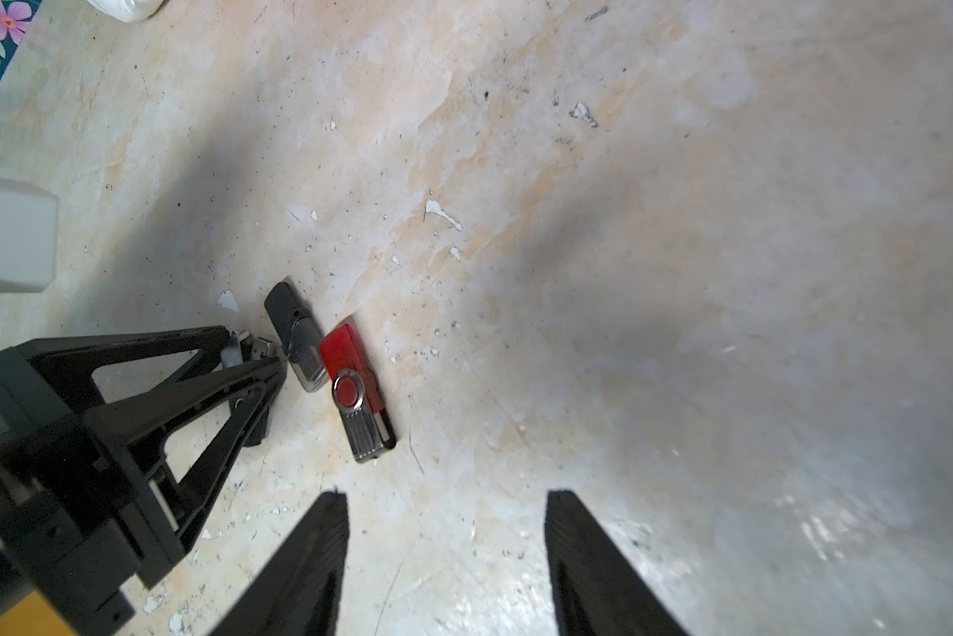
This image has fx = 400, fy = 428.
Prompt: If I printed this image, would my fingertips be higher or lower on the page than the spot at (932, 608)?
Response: In the image, the fingertips appear higher than the spot at (932, 608).

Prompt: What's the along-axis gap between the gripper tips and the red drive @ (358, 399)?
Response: Something like 0.071 metres.

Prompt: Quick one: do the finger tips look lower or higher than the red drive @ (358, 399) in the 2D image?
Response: In the 2D image, the finger tips appear lower than the red drive @ (358, 399).

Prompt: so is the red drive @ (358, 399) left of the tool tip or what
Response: yes

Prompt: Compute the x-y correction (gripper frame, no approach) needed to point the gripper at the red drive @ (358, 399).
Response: The gripper should go 0.034 metres to the left and 0.028 metres down.

